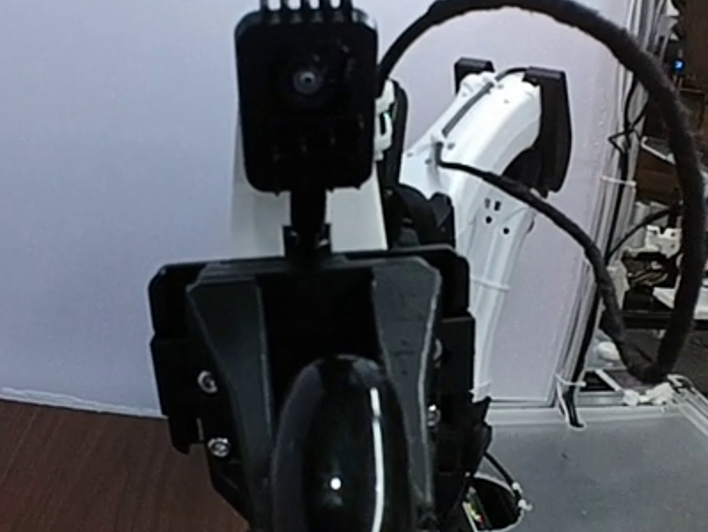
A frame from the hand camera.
The surface at (226, 119) lies at roughly 650 millimetres from the camera.
Comparing the surface at (660, 9) and the surface at (261, 151), the more distant object is the surface at (660, 9).
From the look of it, the surface at (158, 497) is 545 millimetres from the camera.
